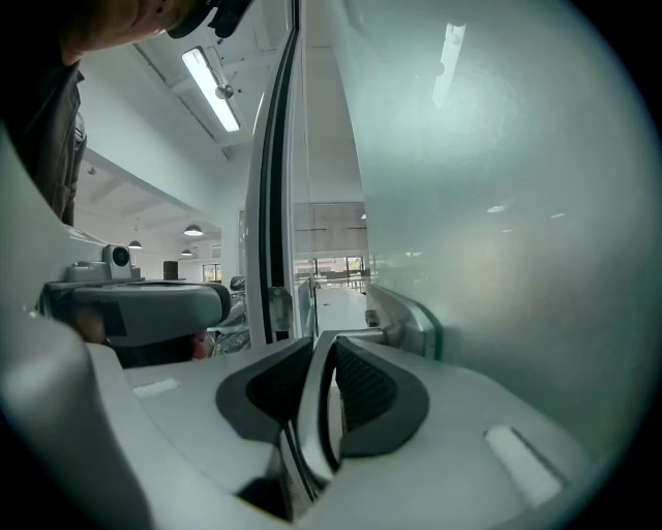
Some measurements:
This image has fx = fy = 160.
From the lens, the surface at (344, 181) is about 306.9cm away.
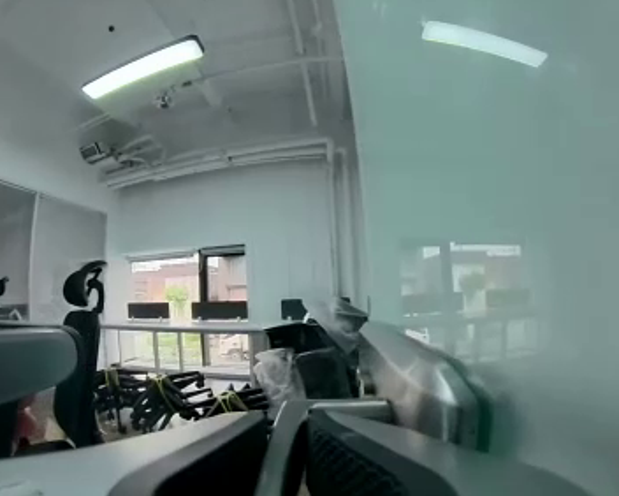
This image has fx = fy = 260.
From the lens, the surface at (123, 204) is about 391.7cm away.
